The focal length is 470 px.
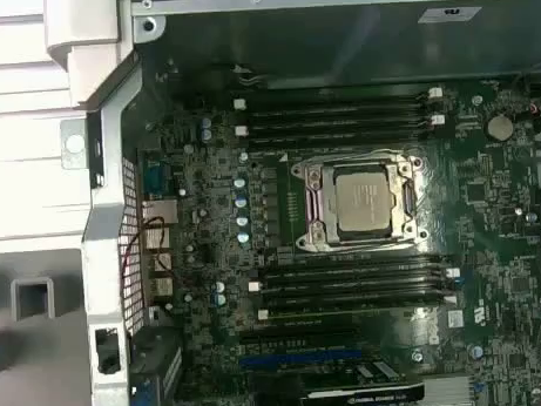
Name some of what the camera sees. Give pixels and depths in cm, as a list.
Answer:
- square silver-topped processor (365, 197): 35.7 cm

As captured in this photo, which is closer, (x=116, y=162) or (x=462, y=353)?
(x=116, y=162)

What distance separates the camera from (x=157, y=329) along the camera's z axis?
322mm

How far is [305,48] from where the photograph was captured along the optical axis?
0.291 meters

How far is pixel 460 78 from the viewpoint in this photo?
37.5cm

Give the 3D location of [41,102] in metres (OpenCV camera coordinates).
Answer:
(-0.185, -0.081, 0.369)

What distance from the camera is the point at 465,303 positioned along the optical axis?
0.364m

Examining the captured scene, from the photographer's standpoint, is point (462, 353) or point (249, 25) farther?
point (462, 353)

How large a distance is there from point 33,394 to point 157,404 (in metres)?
0.173

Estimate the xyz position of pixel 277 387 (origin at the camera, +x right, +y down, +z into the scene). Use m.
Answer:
(0.002, 0.061, 0.151)

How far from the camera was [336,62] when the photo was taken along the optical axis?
0.324m

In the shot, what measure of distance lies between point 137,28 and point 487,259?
0.304 meters

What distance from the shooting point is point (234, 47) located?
0.276 meters

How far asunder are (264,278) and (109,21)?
8.22 inches

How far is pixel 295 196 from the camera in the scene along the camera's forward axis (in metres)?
0.359

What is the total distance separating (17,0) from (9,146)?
0.394 ft

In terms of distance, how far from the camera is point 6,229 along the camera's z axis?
36.0 centimetres

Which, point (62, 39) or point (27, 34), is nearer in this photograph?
point (62, 39)
